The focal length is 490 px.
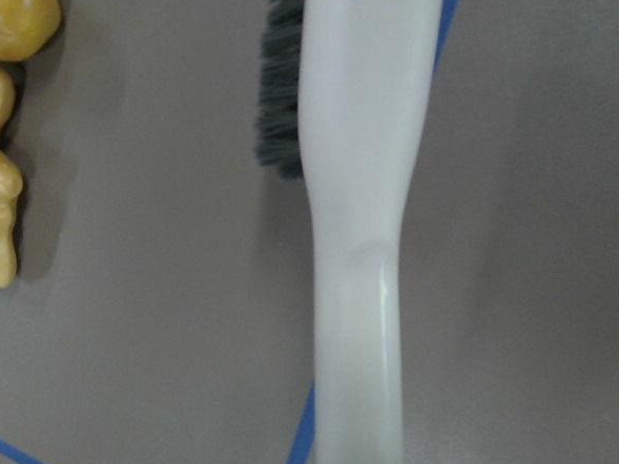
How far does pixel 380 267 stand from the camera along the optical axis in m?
0.111

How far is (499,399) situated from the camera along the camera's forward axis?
0.233 m

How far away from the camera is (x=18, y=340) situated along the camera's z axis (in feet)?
1.034

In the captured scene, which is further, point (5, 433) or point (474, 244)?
point (5, 433)

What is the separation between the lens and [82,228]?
291 mm

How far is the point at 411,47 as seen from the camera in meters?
0.111

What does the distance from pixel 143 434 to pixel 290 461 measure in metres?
0.094

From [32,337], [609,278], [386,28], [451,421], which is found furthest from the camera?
[32,337]

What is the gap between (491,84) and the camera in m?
0.219

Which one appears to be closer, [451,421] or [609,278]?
[609,278]

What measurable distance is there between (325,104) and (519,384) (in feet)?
0.605

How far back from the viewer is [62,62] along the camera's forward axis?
0.926ft

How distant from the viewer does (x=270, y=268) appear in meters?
0.260

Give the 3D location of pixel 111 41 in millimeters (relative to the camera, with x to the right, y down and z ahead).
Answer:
(-109, -106, 271)

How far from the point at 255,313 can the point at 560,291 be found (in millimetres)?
152

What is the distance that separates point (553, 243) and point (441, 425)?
0.345 feet

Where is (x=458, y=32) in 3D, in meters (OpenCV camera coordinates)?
(0.067, -0.090, 0.220)

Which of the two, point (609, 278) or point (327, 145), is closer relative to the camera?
point (327, 145)

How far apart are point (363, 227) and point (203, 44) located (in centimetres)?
18.8

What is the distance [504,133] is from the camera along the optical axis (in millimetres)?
219

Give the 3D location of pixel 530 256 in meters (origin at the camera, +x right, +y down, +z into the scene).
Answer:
(0.102, 0.011, 0.222)

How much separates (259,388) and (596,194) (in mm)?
194

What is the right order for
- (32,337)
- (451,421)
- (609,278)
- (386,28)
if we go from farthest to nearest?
(32,337) → (451,421) → (609,278) → (386,28)
